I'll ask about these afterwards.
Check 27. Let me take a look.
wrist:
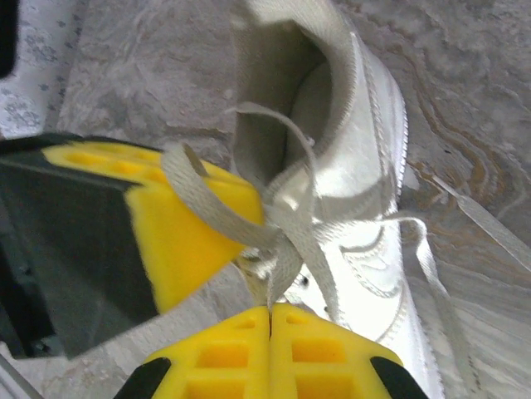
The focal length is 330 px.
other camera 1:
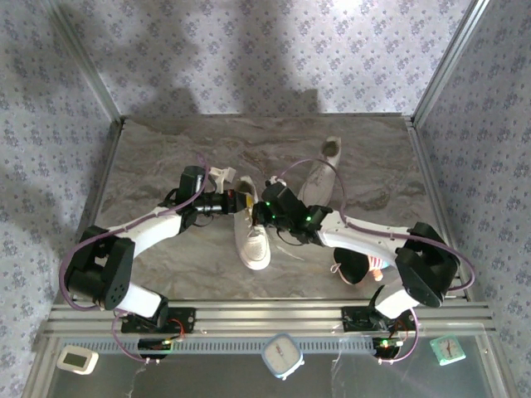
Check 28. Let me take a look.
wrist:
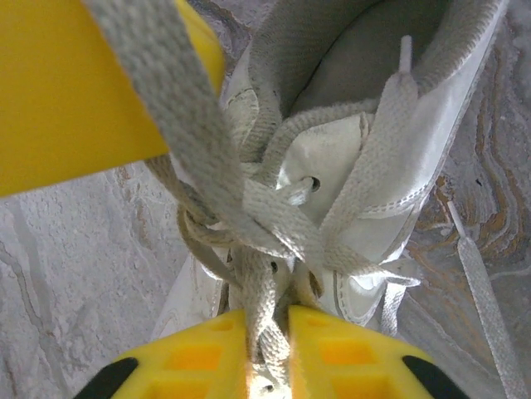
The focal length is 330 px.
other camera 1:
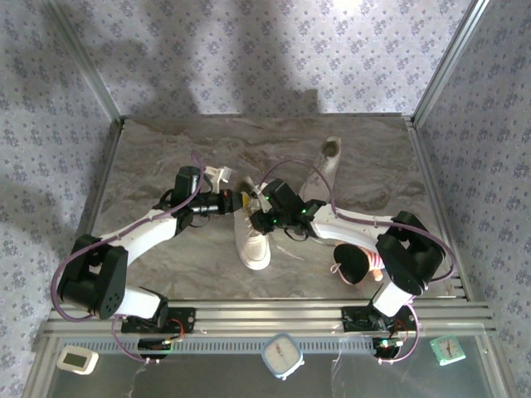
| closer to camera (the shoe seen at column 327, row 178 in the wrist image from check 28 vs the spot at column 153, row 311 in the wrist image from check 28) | the shoe seen at column 327, row 178 in the wrist image from check 28 |
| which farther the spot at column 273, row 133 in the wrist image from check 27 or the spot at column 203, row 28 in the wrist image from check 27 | the spot at column 203, row 28 in the wrist image from check 27 |
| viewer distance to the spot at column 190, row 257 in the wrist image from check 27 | 0.085 m |
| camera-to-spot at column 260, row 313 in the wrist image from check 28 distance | 0.080 m |
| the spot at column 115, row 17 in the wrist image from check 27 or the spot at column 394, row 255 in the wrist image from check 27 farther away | the spot at column 115, row 17 in the wrist image from check 27 |
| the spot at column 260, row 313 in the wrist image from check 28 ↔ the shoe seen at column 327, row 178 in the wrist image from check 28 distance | 0.037 m |
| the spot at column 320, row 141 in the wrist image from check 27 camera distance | 0.127 m |
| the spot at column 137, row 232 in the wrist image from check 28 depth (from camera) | 0.216 m |
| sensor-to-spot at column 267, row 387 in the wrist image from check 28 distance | 0.093 m |
